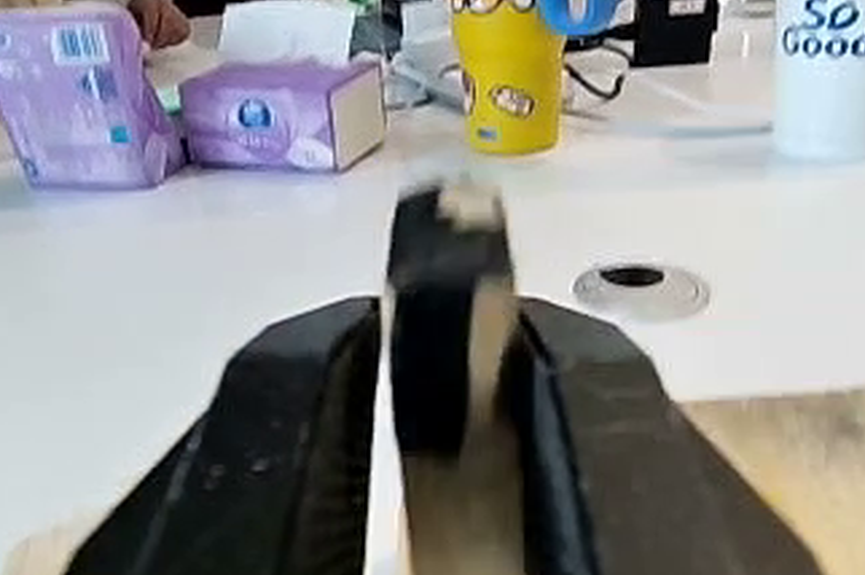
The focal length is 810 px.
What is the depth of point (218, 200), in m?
0.526
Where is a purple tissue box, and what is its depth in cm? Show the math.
Pixel: (84, 119)
Edges: (43, 8), (112, 186)
Apparent size = sqrt((112 - 43)^2 + (186 - 8)^2) = 191 px
True size ≈ 11.9 cm
Distance from the camera = focal length * true size / apparent size = 810 * 11.9 / 191 = 50.5 cm
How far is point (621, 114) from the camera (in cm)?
65.2
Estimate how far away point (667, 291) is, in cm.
35.6
